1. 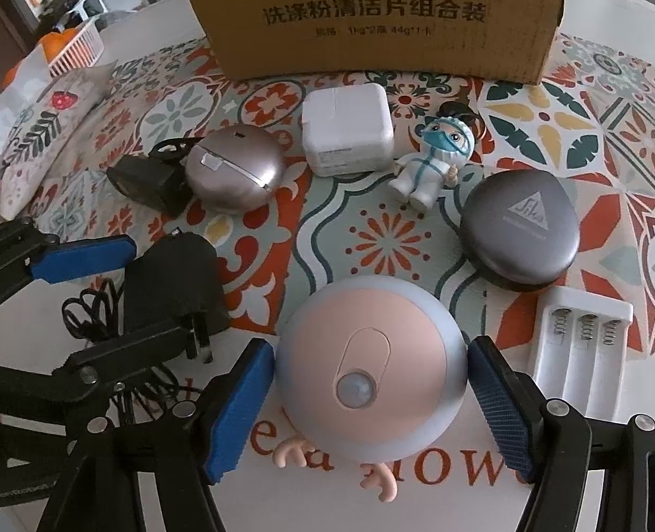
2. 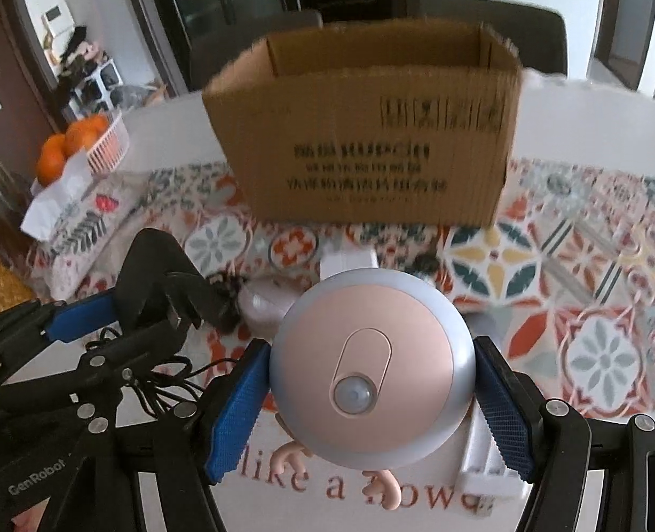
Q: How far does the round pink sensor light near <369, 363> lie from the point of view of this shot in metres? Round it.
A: The image puts the round pink sensor light near <369, 363> at a depth of 0.09 meters.
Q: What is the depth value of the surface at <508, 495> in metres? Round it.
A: The surface at <508, 495> sits 0.14 meters from the camera.
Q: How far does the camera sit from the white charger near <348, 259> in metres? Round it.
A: The white charger near <348, 259> sits 0.25 meters from the camera.
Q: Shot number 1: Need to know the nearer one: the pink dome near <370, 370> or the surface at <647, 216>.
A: Of the pink dome near <370, 370> and the surface at <647, 216>, the shallower in depth is the pink dome near <370, 370>.
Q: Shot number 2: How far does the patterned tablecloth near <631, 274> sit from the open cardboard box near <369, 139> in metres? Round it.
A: The vector from the open cardboard box near <369, 139> to the patterned tablecloth near <631, 274> has a length of 0.27 meters.
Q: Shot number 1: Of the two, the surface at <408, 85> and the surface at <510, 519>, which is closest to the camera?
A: Between the surface at <510, 519> and the surface at <408, 85>, the nearer to the camera turns out to be the surface at <510, 519>.
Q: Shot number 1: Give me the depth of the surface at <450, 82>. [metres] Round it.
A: Measured from the camera, the surface at <450, 82> is 0.18 meters away.
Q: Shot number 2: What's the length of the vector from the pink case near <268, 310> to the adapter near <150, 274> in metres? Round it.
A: From the pink case near <268, 310> to the adapter near <150, 274> it is 0.12 meters.
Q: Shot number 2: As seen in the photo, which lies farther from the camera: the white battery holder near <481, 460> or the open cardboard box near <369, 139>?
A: When the white battery holder near <481, 460> and the open cardboard box near <369, 139> are compared by camera distance, the farther is the open cardboard box.
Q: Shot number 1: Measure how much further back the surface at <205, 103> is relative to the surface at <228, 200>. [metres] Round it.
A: Behind the surface at <228, 200>, at a greater camera distance, sits the surface at <205, 103>, by 0.07 meters.
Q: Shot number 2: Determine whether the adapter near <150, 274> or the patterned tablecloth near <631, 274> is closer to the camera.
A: Measured from the camera, the closer of the adapter near <150, 274> and the patterned tablecloth near <631, 274> is the adapter.
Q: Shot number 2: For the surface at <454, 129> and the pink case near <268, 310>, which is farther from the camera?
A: Seen from the camera, of the surface at <454, 129> and the pink case near <268, 310> the further one is the pink case near <268, 310>.
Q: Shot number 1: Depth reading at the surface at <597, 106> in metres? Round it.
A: The estimated depth of the surface at <597, 106> from the camera is 0.15 meters.
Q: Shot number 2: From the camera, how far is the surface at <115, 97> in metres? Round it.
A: The surface at <115, 97> appears at a camera distance of 1.44 meters.
